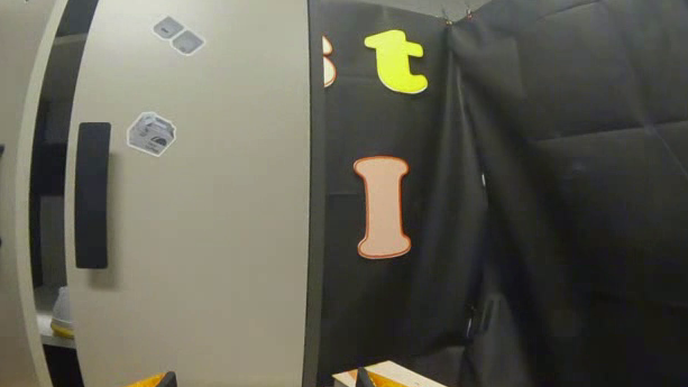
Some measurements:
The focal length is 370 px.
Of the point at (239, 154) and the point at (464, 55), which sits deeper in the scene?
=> The point at (464, 55).
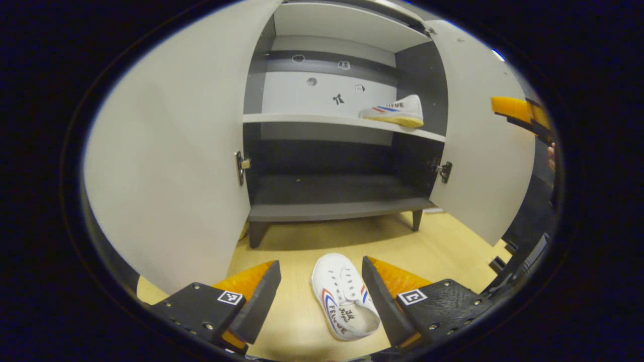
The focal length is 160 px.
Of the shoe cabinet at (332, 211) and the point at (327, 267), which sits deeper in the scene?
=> The shoe cabinet at (332, 211).
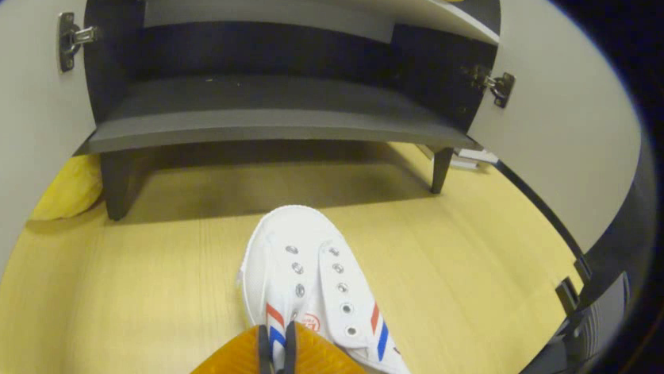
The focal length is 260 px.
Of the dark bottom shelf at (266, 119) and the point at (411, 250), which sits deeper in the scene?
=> The point at (411, 250).
